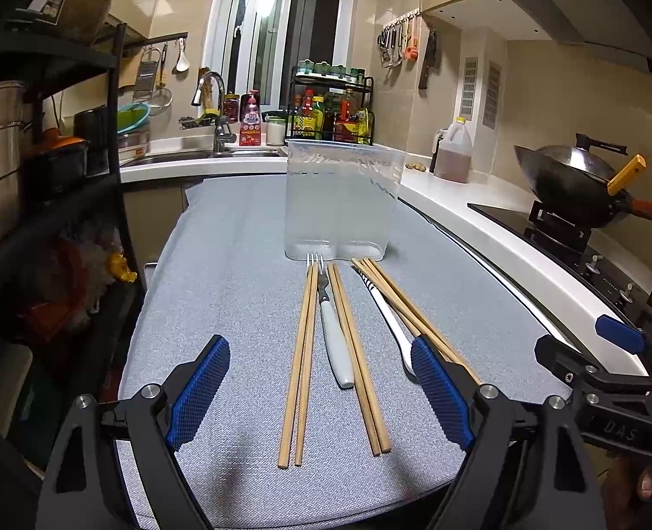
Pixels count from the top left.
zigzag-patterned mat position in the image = No zigzag-patterned mat visible
depth of point 252,462 = 0.127 meters
Distance (point 341,162, the grey mat near 235,287) = 0.189 meters
